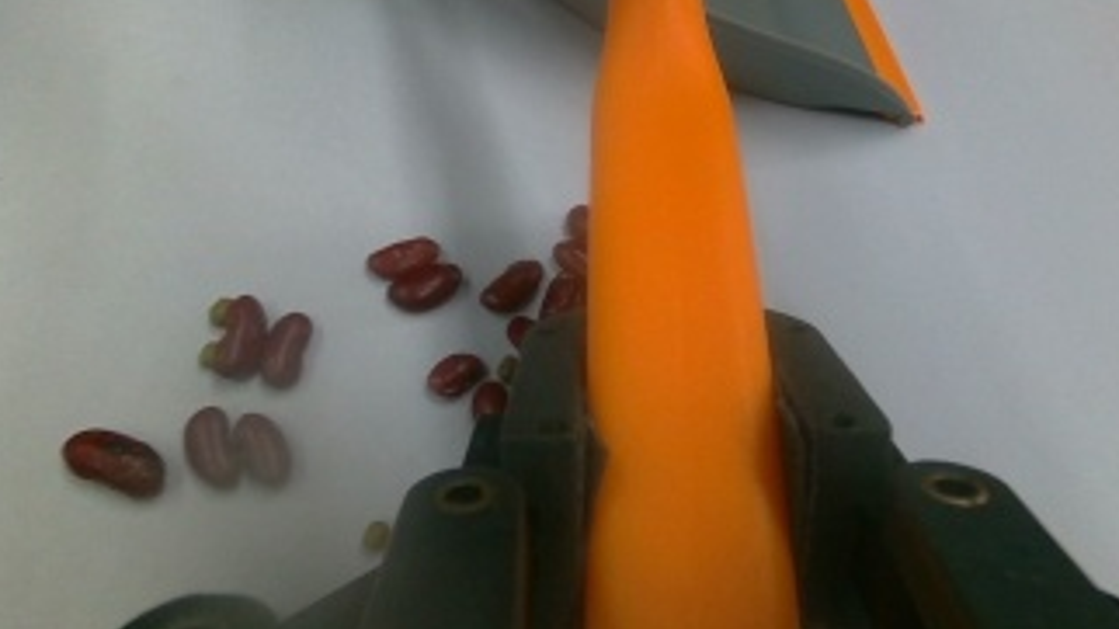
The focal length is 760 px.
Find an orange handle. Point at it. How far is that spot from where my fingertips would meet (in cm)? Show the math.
Where the fingertips would meet: at (659, 386), depth ≈ 11.2 cm
Orange handle: at (689, 582), depth ≈ 7.4 cm
Ahead = object depth − fingertip depth = 7.4 − 11.2 = -3.8 cm
Right of the fingertips ≈ 0.0 cm
Down from the fingertips ≈ 1.6 cm
Distance = √(ahead² + right² + down²) = √((-3.8)² + 0.0² + 1.6²) = 4.1 cm
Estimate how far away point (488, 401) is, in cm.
15.1
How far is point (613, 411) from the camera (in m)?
0.09
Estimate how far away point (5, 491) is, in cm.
12.5
